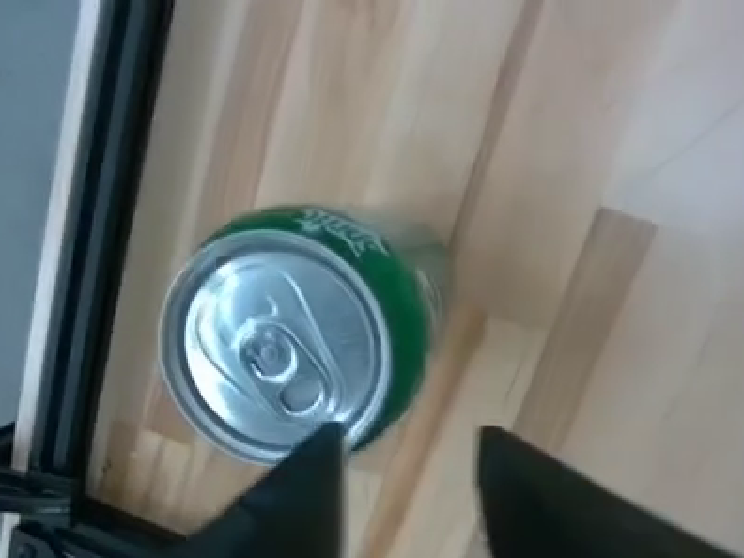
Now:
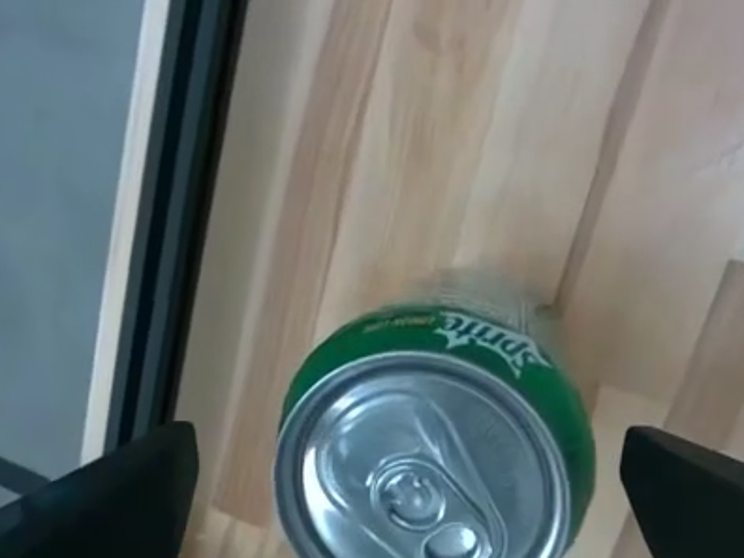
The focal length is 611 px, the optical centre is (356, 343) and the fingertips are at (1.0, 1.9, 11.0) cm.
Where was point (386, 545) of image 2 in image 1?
[249, 394]
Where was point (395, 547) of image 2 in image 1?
[255, 394]
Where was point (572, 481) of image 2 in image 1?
[395, 344]
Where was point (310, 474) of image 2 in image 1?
[191, 332]
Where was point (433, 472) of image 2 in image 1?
[286, 332]
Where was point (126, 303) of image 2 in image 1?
[69, 210]
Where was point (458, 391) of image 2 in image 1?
[311, 269]
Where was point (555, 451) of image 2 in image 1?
[381, 318]
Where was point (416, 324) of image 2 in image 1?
[285, 215]
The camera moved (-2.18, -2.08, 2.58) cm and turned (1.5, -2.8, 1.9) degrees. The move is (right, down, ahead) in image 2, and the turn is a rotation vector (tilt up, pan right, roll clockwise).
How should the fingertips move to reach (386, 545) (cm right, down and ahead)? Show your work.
Same point in image 1: (249, 394)
Lens distortion: small
Without the rotation = (249, 394) rotated by (-1.5, 2.8, -1.9) degrees = (281, 413)
Parallax in y = 413 - 545 = -132 px
Pixels from centre = 413 - 343 = 70 px
Depth = (focal length * move down - pixels from centre * move ahead) / parallax = (611 * (-2.08) - 70 * 2.58) / (-132) = (-1270.88 - 180.6) / (-132) = -1451.48 / (-132) = 11.0 cm
Right of the camera = (x - centre x) * depth / focal length = (386 - 356) * 11.0 / 611 = 0.5 cm
Down from the camera = (y - centre y) * depth / focal length = (545 - 343) * 11.0 / 611 = 3.6 cm
From the fingertips = (right, down, depth) - fingertips = (0.5, 3.6, 11.0) - (1.0, 1.9, 11.0) = (-0.5, 1.7, 0.0) cm
Is that point where the fingertips would close? maybe
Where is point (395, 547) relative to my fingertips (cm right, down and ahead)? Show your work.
Same point in image 1: (255, 394)
Lens distortion: small
Without the rotation = (255, 394) rotated by (-1.5, 2.8, -1.9) degrees = (287, 413)
Parallax in y = 413 - 547 = -134 px
Pixels from centre = 413 - 343 = 70 px
Depth = (focal length * move down - pixels from centre * move ahead) / parallax = (611 * (-2.08) - 70 * 2.58) / (-134) = (-1270.88 - 180.6) / (-134) = -1451.48 / (-134) = 10.8 cm
Right of the camera = (x - centre x) * depth / focal length = (395 - 356) * 10.8 / 611 = 0.7 cm
Down from the camera = (y - centre y) * depth / focal length = (547 - 343) * 10.8 / 611 = 3.6 cm
From the fingertips = (right, down, depth) - fingertips = (0.7, 3.6, 10.8) - (1.0, 1.9, 11.0) = (-0.3, 1.7, -0.2) cm
Is that point where the fingertips would close? maybe
